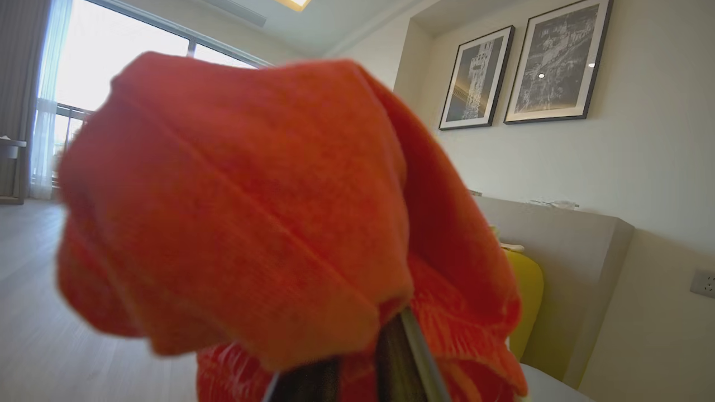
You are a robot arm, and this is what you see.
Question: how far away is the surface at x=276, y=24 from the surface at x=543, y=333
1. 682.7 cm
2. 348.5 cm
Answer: 2.

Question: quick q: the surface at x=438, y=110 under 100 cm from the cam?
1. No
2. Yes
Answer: 1.

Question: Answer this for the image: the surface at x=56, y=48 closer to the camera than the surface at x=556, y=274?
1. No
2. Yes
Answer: 1.

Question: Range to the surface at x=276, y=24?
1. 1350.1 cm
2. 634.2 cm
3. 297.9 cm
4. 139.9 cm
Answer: 3.

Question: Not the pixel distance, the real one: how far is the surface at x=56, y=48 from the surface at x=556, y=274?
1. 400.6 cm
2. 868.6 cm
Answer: 1.

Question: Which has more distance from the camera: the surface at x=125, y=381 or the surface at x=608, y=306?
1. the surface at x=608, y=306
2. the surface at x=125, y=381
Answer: 1.

